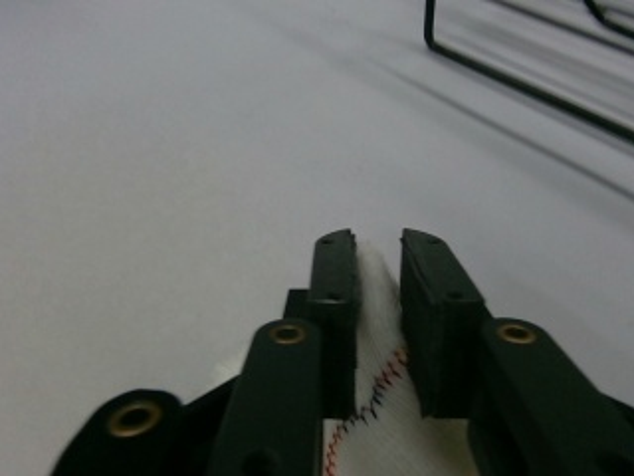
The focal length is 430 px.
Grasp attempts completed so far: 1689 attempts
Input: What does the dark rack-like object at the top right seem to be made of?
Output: It seems to be made of metal wire.
Input: Is pixel (341, 106) at a shallower depth than pixel (78, 248)?
Output: No
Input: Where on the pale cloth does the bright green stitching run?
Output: The stitching is red and dark, not green.
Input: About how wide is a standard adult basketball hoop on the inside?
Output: About 45 cm (18 inches)
Input: Which is the more distant of pixel (0, 453) and the cloth located at (379, 395)?
Output: pixel (0, 453)
Input: Guess how far pixel (52, 328) is from the lens. [centimeters] Digits only.
Output: 15
Input: What is the depth value of pixel (54, 58), in centimeters? Digits only.
Output: 24
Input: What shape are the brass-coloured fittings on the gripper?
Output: They are round, like small rings.
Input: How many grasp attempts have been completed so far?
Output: 1689 grasp attempts have been completed so far.
